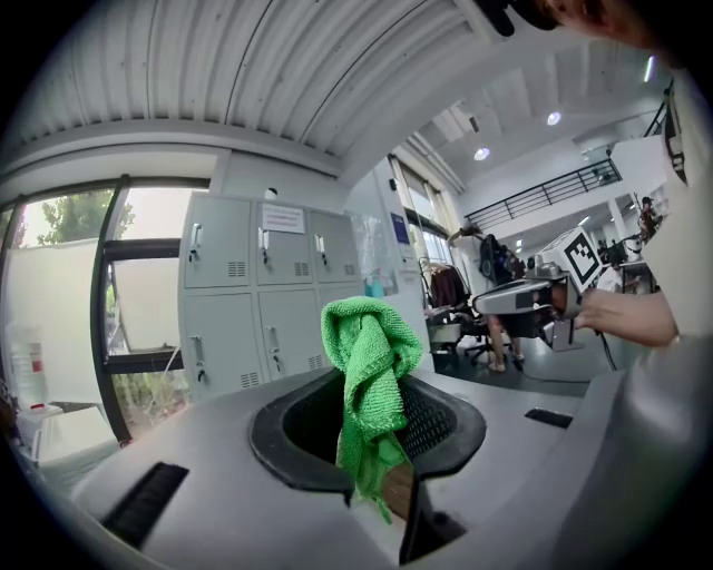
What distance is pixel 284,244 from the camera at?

Close to 77.7 centimetres.

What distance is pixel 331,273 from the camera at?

Close to 91.6 centimetres.

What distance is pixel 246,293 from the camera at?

Close to 62.4 centimetres.

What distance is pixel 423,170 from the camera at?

Close to 438.9 centimetres.

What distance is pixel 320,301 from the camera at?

Close to 83.6 centimetres.

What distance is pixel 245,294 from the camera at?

Close to 62.0 centimetres.

